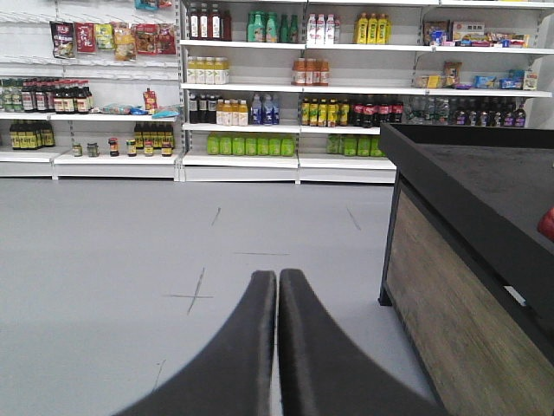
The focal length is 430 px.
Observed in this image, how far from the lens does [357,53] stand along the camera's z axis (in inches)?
128.91

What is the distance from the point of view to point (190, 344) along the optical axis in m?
1.500

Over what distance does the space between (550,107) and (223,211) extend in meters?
2.591

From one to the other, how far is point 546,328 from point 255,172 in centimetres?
256.8

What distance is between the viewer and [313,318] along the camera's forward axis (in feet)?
0.297

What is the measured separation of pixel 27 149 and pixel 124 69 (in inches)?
38.27

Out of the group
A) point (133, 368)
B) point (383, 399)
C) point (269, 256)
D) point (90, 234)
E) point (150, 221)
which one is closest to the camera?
point (383, 399)

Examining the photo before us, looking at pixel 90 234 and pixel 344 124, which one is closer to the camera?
pixel 90 234

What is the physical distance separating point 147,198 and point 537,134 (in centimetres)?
222.0

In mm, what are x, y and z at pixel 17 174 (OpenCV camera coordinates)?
(-1874, -149, 3153)

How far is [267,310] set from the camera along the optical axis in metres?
0.093

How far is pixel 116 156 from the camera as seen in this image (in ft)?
10.689

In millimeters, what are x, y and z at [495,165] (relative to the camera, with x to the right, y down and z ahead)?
(680, -90, 1333)

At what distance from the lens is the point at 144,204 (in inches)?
107.54

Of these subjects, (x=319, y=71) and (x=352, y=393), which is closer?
(x=352, y=393)

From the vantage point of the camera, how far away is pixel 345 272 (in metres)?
1.997

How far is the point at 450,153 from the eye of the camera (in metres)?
1.453
